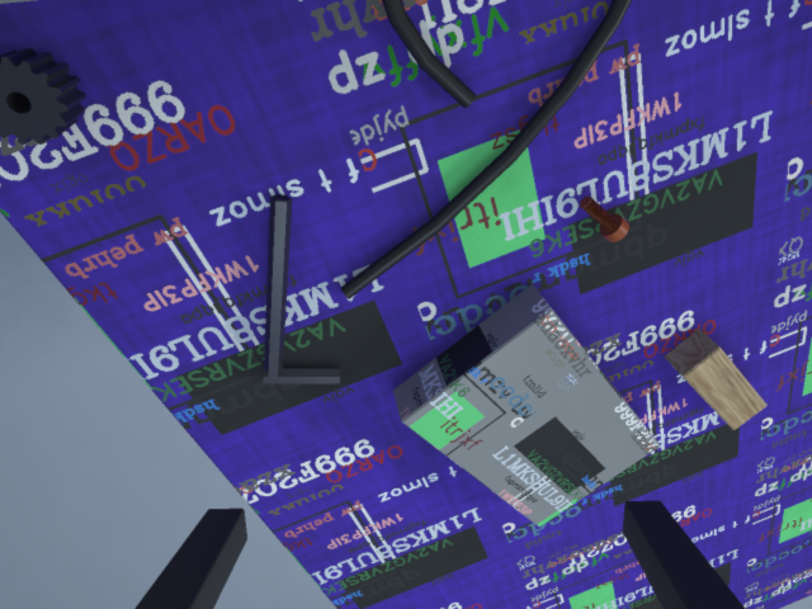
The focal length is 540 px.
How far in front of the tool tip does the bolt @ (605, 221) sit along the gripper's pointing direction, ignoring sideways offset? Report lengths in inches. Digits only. 4.5
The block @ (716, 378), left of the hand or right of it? right
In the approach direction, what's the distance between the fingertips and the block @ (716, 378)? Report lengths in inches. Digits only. 5.9
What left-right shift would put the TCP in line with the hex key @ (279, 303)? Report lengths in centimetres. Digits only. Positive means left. 6.2
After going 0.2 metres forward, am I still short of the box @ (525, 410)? no
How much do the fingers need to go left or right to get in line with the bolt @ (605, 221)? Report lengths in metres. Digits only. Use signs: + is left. -0.074
